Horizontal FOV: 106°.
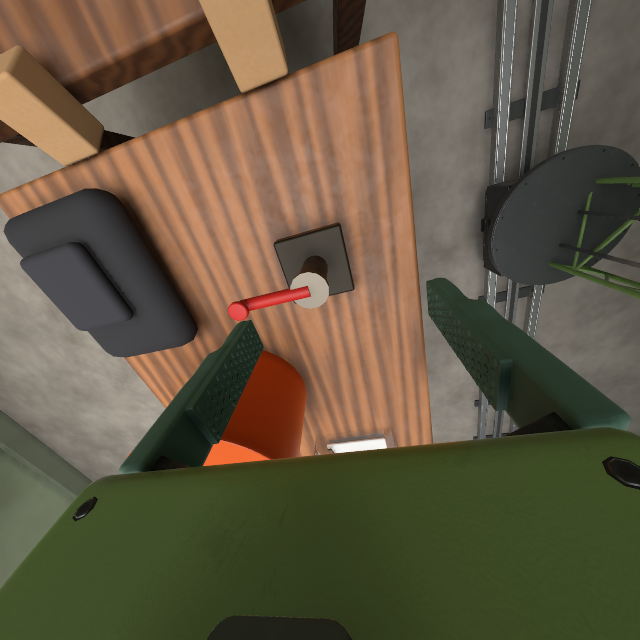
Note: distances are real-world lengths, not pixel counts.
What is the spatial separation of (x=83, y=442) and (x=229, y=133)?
10.168 feet

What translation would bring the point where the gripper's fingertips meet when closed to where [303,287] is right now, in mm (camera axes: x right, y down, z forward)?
(-38, -54, 265)

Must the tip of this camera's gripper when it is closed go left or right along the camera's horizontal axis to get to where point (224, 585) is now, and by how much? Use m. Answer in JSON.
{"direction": "left", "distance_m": 0.024}

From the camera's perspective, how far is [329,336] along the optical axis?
0.666 meters

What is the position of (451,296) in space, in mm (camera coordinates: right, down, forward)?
(60, -11, 109)

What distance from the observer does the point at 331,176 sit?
481mm

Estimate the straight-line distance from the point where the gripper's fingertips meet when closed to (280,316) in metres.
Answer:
0.512

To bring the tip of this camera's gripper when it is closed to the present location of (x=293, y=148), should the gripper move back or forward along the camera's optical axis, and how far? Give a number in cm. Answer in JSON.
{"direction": "forward", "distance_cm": 31.6}

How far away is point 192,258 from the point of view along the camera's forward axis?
0.580 m

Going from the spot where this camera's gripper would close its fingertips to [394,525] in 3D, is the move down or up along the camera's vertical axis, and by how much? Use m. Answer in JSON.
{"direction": "down", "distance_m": 0.031}

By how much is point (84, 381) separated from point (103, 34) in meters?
2.255

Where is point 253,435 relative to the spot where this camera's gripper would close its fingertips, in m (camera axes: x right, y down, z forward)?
(-0.143, 0.231, 0.332)

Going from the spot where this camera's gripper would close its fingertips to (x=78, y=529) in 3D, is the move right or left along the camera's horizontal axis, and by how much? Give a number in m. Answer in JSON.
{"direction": "left", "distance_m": 0.057}

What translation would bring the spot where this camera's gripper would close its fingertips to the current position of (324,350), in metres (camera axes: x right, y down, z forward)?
(0.003, 0.089, 0.544)

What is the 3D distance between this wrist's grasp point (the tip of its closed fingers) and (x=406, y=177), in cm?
46.1

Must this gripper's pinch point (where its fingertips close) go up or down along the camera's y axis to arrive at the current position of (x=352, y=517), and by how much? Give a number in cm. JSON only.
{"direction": "down", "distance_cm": 3.1}

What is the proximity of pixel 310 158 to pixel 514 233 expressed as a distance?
0.904 metres

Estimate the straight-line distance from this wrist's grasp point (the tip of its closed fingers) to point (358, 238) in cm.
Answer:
43.6

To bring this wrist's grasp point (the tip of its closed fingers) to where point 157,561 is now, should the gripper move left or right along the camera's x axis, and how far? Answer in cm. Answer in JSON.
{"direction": "left", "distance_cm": 3.6}

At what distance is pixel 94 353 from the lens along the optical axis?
1.702m
